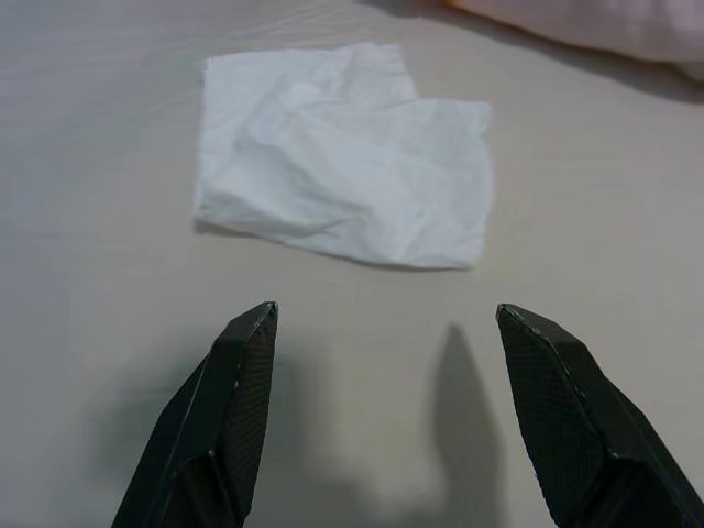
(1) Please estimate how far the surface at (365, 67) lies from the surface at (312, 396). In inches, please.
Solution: About 5.9 in
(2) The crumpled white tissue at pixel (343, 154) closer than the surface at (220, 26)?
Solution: Yes
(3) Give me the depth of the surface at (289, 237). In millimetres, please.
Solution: About 159 mm
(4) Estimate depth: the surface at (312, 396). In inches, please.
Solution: About 5.3 in
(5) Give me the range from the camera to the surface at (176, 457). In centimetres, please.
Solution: About 6.6 cm
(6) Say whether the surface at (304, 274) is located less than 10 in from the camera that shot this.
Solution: Yes
